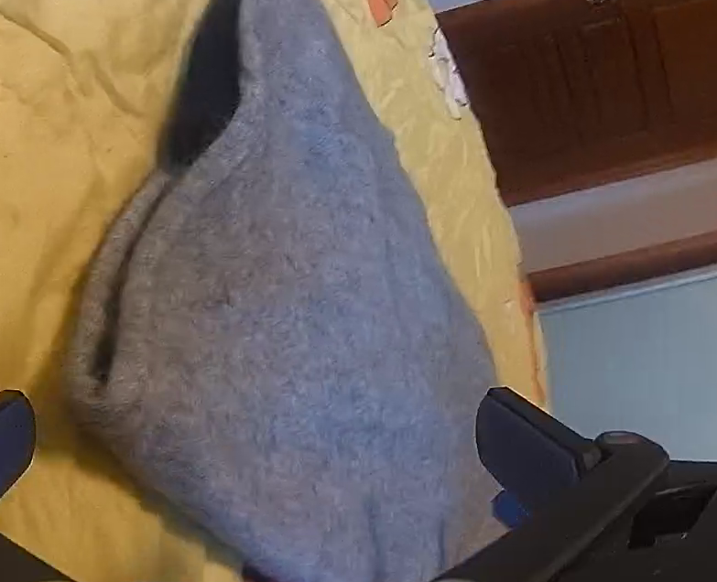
Please tell me whether the surface at (570, 163) or the garment located at (286, 283) is farther from the camera. Reply in plain English. That's the surface at (570, 163).
Estimate, in the real 3D scene, the distance from the surface at (510, 166) to the surface at (497, 37). Reply in plain English. Around 58.8 centimeters, point to point.
Under 100 centimeters from the camera, the surface at (510, 166)? Write 1 for yes and 0 for no. 0
distance camera the surface at (664, 498)
Reply in plain English. It's 8.8 centimeters away.
i need the depth for the surface at (243, 328)
Reply in plain English. 20.3 centimeters from the camera.
Between the surface at (90, 261) and the surface at (497, 37), what's closest to the camera? Reply in plain English. That's the surface at (90, 261).
